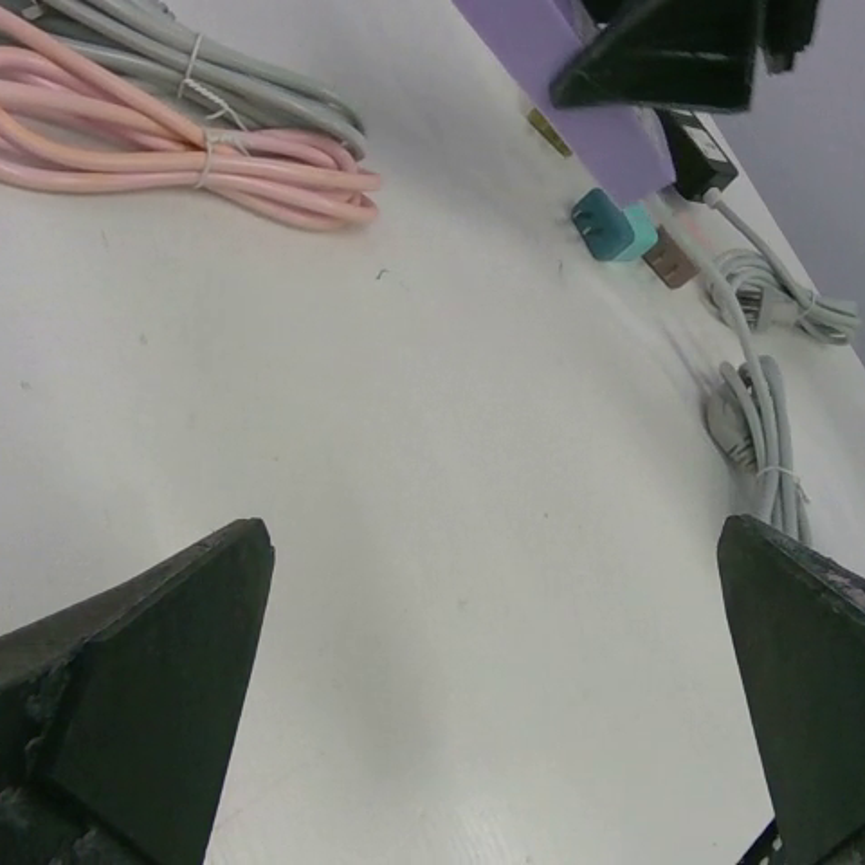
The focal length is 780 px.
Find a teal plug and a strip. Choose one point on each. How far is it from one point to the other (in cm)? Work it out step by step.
Teal plug: pixel (615, 229), depth ≈ 48.2 cm
Strip: pixel (611, 136), depth ≈ 33.9 cm
Offset across the image ≈ 2.2 cm
Depth offset = 48.2 − 33.9 = 14.3 cm
Straight-line distance = √(offset across the image² + depth offset²) = √(2.2² + 14.3²) = 14.5 cm
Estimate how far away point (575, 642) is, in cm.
33.7
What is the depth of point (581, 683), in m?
0.328
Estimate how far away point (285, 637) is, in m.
0.258
